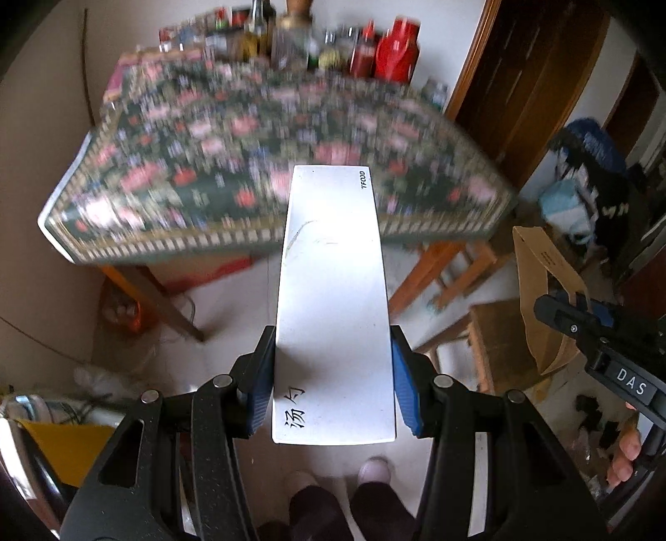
Q1. Judging by depth only, is the red thermos seen at x=396, y=54 nearer to the viewer than the spot at x=210, y=139? Reply YES or NO.
A1. NO

Q2. From the viewpoint of this shot, is the long white carton seen at x=333, y=299 under 5 cm away? Reply YES or NO.
A2. NO

Q3. Tell me if the table seen at x=137, y=246 is beyond 10 cm from the camera. Reply YES or NO.
A3. YES

Q4. In this image, which is closer: the spot at x=420, y=479 or the spot at x=454, y=314?
A4. The spot at x=420, y=479 is the nearer one.

